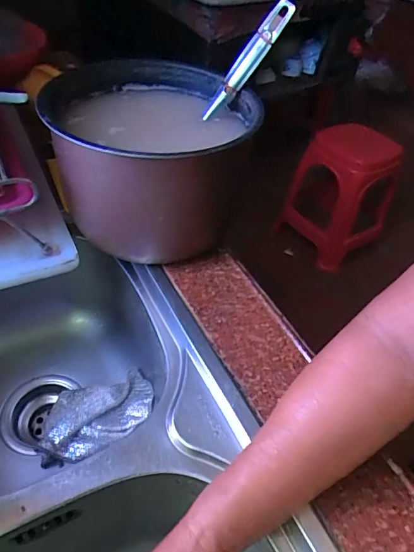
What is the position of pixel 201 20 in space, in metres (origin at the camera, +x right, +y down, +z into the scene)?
(-0.015, -0.731, 1.204)

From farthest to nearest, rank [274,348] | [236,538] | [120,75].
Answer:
[120,75]
[274,348]
[236,538]

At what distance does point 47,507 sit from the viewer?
32.1 cm

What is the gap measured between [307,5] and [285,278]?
3.497ft

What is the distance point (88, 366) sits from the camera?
60.2cm

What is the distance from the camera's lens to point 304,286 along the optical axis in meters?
1.942

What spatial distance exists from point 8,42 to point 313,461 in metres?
0.824

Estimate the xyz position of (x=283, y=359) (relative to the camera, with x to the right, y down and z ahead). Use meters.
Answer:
(0.077, 0.084, 0.422)

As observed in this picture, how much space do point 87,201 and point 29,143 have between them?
226 mm

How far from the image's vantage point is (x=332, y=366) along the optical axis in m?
0.310

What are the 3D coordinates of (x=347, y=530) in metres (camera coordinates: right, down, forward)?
(0.105, 0.191, 0.316)

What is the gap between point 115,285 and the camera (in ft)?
2.045

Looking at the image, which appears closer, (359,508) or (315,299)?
(359,508)

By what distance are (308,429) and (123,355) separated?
1.168 ft

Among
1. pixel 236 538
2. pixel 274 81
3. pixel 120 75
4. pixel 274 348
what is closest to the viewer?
pixel 236 538

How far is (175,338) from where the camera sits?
1.425 feet

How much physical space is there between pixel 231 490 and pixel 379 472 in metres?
0.150

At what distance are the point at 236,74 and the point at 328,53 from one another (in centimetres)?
156.4

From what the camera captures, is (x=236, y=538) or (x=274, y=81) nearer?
(x=236, y=538)

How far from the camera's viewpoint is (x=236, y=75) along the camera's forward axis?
481 millimetres

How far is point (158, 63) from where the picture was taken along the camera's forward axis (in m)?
0.516

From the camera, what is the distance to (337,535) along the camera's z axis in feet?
1.026

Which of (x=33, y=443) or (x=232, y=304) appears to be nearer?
(x=232, y=304)
